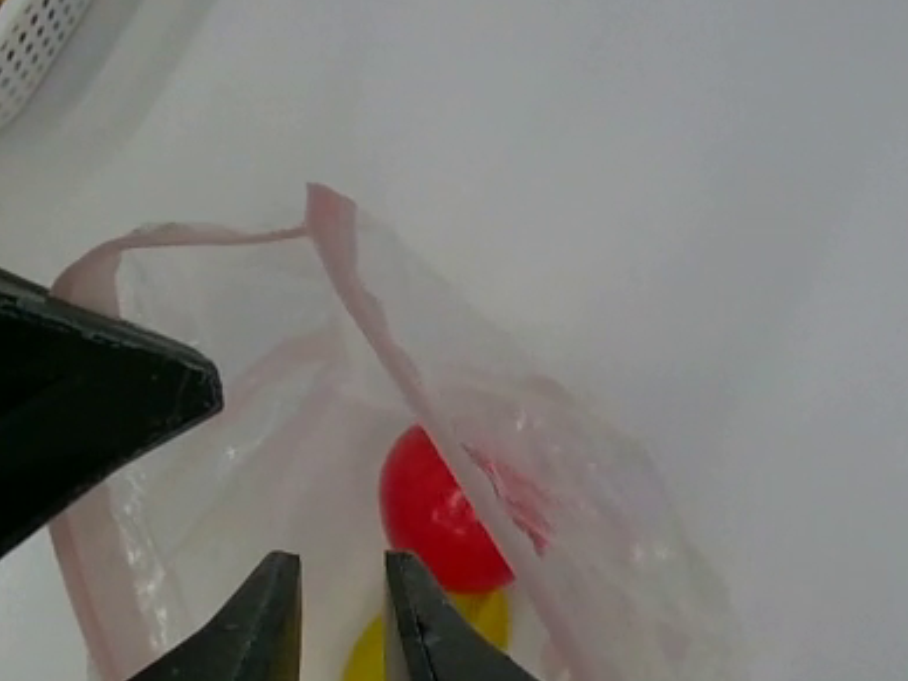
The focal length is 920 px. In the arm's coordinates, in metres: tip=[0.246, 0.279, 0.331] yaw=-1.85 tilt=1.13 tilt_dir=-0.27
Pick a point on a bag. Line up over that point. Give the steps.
Bag: at (333, 335)
Spot straight below the gripper: (359, 647)
Error right in the picture ≈ -0.014 m
Error up in the picture ≈ 0.161 m
Picture right, in the arm's axes = (cos(yaw), sin(yaw)) = (cos(-1.85), sin(-1.85)) = (-0.276, -0.961)
Picture up, in the arm's axes = (-sin(yaw), cos(yaw)) = (0.961, -0.276)
Move = error right * picture right + error up * picture up = -0.014 * (-0.276, -0.961) + 0.161 * (0.961, -0.276) = (0.159, -0.031) m
New position = tip + move = (0.246, 0.279) + (0.159, -0.031) = (0.405, 0.248) m
Distance to move = sqrt(0.159^2 + (-0.031)^2) = 0.162 m
Lined up before the move (within 0.02 m)? 0.162 >= 0.02, so no
